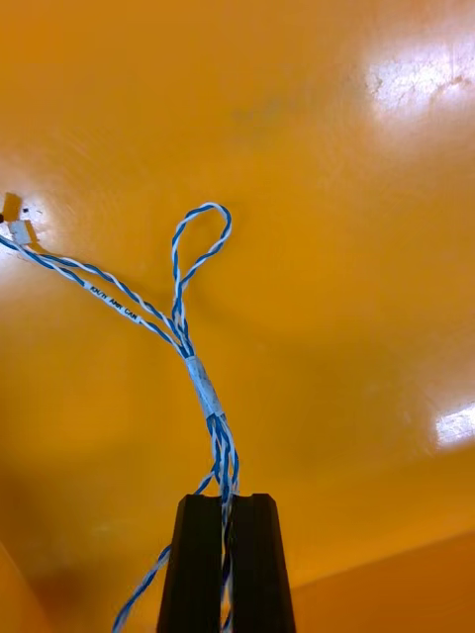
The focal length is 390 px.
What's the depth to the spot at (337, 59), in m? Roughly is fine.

~0.13 m

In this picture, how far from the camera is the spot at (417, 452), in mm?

~170 mm

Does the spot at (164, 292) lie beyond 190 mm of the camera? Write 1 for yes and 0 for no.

0

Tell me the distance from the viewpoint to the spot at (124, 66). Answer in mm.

~127 mm

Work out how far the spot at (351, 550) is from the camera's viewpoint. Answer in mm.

~182 mm

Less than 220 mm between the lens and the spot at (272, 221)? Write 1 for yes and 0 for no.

1

